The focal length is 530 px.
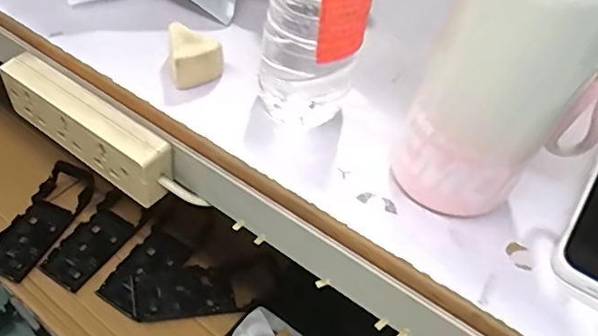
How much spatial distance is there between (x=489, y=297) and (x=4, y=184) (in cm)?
107.1

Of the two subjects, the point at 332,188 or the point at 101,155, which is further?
the point at 101,155

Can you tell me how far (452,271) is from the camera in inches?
12.37

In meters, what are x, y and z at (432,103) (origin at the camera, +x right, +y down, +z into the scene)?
(0.070, -0.034, 0.305)

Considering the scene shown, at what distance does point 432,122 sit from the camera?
1.007 feet

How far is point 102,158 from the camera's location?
0.388m

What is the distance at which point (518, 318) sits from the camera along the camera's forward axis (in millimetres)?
299

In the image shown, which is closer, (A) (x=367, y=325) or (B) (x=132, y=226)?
(A) (x=367, y=325)

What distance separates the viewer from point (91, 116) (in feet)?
1.244

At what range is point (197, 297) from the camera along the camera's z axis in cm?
76.1

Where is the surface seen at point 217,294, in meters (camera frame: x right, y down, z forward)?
(-0.123, 0.190, 0.773)

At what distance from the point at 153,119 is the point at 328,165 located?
0.129 m

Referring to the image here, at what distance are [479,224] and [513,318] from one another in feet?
0.203

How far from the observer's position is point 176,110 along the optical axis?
376 mm

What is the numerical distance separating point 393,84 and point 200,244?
0.500 m

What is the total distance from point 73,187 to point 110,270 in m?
0.196

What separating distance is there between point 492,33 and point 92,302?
64.9 cm

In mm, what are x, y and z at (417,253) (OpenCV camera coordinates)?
(67, 50, 319)

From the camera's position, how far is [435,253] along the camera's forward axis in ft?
1.055

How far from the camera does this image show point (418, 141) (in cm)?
31.8

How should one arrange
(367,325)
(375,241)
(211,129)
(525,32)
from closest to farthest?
(525,32), (375,241), (211,129), (367,325)

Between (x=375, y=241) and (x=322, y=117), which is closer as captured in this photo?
(x=375, y=241)

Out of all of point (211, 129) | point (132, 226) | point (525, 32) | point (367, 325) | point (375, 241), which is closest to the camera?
point (525, 32)
